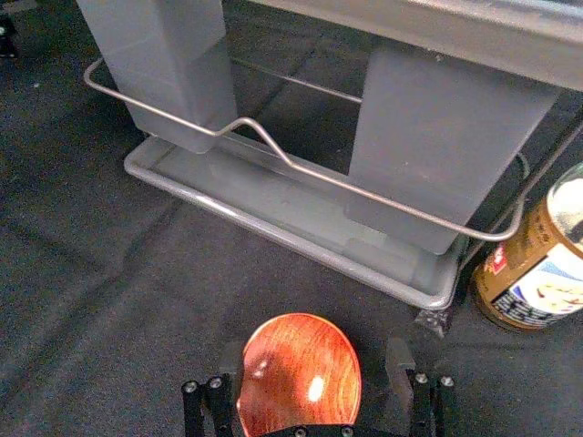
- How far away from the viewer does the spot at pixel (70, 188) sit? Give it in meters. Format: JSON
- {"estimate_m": 0.261}
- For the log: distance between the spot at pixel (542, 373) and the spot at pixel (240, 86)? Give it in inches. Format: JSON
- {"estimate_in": 12.2}
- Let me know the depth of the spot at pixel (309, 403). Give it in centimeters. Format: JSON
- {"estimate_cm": 16.9}
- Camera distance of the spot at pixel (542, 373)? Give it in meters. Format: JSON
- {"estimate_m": 0.194}
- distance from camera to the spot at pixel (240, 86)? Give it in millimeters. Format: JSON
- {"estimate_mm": 333}
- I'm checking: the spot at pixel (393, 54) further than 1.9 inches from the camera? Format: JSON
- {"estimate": true}
